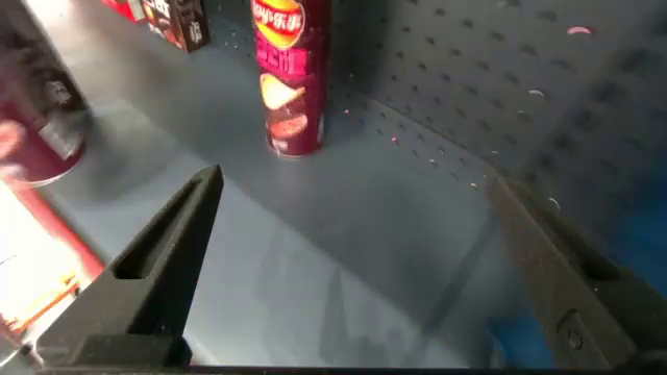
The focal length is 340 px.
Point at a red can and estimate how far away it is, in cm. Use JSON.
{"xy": [290, 77], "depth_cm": 30.8}
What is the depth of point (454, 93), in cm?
32.4
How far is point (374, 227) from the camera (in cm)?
36.5
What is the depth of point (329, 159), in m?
0.41
